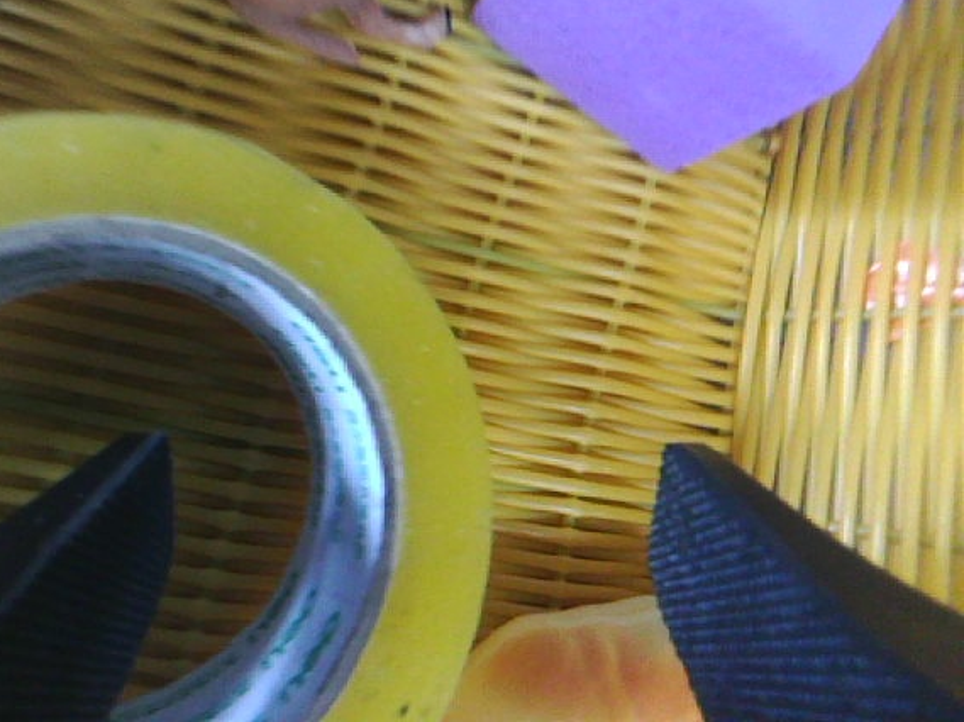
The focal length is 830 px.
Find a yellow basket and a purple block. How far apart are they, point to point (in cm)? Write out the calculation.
Yellow basket: at (724, 305), depth ~ 20.0 cm
Purple block: at (690, 27), depth ~ 14.8 cm
Gap across the image ~ 5.6 cm
Depth gap = 20.0 - 14.8 = 5.2 cm
Straight-line distance = sqrt(gap across the image**2 + depth gap**2) = sqrt(5.6**2 + 5.2**2) = 7.6 cm
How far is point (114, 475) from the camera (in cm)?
9.7
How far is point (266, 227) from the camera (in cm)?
12.4
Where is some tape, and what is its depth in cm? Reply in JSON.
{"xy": [17, 205], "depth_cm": 11.5}
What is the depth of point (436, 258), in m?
0.180
